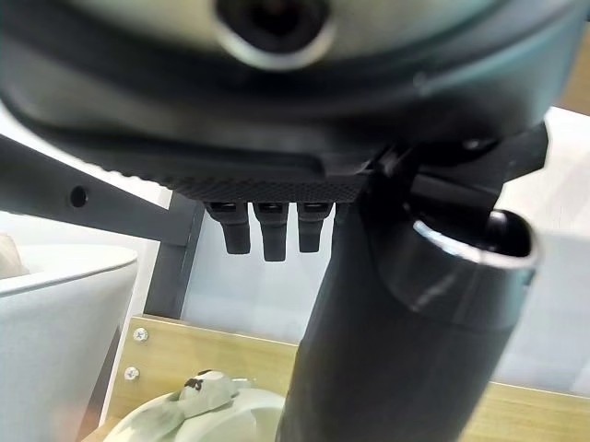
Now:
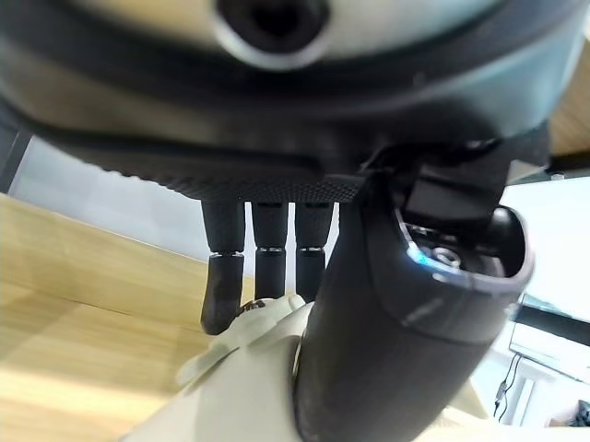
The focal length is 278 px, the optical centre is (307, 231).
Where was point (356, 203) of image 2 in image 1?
on the gripper
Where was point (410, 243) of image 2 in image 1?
moved
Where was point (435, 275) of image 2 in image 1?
moved
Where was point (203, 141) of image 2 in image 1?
on the gripper
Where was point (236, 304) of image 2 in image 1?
out of view
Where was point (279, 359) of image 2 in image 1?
out of view
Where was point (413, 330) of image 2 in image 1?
on the gripper
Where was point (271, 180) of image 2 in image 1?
on the gripper
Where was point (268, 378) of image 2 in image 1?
out of view
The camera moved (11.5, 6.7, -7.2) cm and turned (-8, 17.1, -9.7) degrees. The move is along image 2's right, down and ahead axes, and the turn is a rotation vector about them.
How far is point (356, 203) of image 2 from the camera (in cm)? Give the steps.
In image 1: it moves with the camera, so can't triangulate
Estimated depth: about 6.4 cm
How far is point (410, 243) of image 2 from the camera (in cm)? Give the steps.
In image 1: it moved, so can't triangulate
Estimated depth: about 5.3 cm
